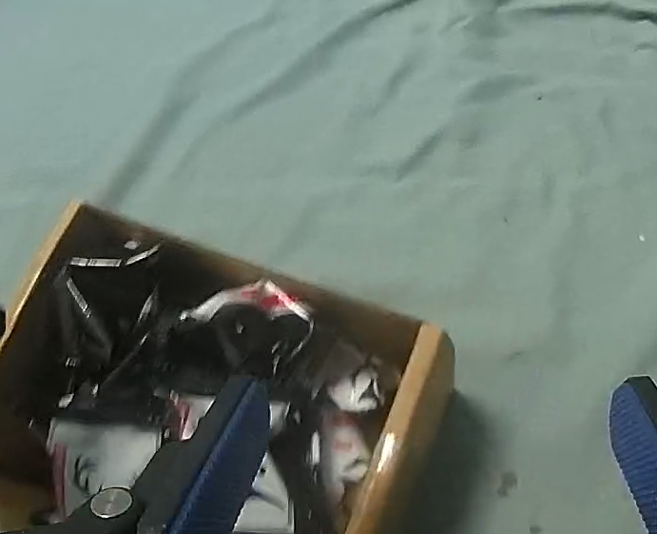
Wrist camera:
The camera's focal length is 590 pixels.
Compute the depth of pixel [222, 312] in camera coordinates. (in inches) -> About 8.1 in.
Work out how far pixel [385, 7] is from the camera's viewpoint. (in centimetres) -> About 38.7 cm.
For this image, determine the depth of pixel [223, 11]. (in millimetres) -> About 435 mm.
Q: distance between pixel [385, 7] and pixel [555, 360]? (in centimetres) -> About 27.7 cm.
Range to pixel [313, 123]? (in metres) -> About 0.346 m.
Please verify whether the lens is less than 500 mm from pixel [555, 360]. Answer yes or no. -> Yes.
